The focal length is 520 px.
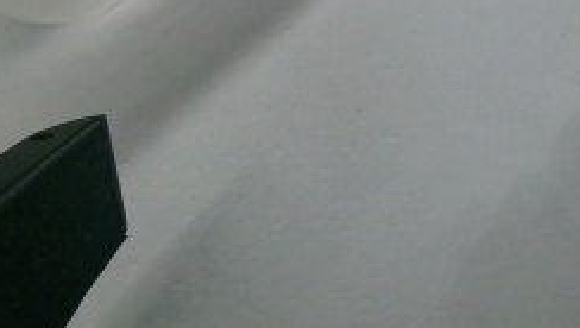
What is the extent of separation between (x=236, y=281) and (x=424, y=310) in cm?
3.9

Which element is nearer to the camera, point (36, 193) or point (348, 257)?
point (36, 193)

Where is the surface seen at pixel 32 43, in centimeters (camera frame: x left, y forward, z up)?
(6.9, 14.4, 3.3)

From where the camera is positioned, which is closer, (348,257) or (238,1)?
(348,257)

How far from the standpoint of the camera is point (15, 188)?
0.067 meters

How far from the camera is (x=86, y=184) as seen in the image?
0.266 ft

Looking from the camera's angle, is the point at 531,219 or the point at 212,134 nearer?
the point at 531,219

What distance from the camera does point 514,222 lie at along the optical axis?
0.102 meters

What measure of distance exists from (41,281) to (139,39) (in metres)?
0.082

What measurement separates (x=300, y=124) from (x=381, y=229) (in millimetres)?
31

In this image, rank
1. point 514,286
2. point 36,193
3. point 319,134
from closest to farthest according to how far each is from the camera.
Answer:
point 36,193 → point 514,286 → point 319,134

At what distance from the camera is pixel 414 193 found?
108 millimetres

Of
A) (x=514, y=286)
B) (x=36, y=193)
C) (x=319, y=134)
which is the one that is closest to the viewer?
(x=36, y=193)

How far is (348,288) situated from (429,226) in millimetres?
21

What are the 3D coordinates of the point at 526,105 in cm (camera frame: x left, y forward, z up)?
(-5.3, 11.0, 1.3)

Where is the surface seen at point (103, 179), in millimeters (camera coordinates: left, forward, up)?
(30, 86, -2)

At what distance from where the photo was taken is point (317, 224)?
110 millimetres

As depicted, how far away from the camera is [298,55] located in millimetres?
126

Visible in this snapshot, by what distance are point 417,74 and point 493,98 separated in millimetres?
18

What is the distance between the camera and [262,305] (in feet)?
0.349

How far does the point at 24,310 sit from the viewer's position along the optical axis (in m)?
0.069

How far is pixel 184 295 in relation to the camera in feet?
0.362

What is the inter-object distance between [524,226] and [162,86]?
9.0cm
